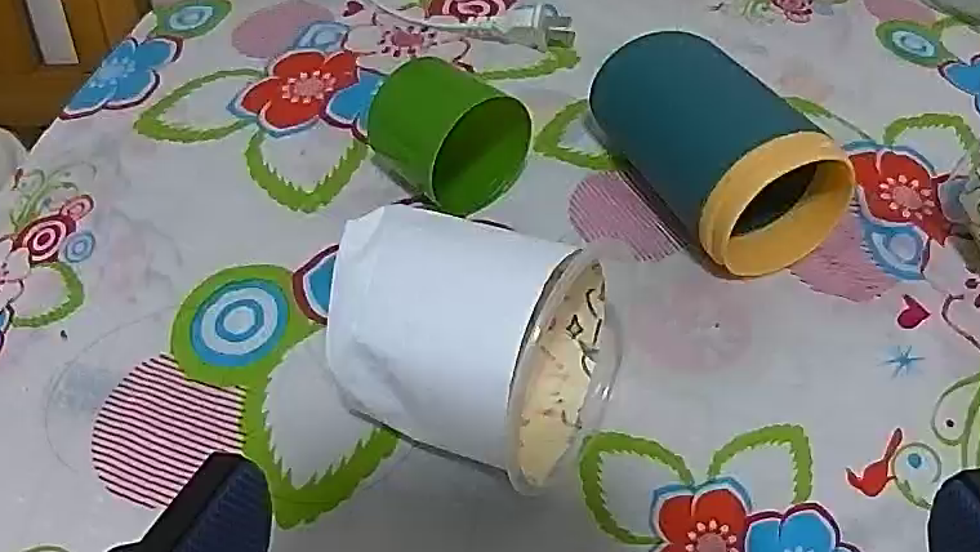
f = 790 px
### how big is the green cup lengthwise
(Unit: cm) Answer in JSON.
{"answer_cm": 7.0}

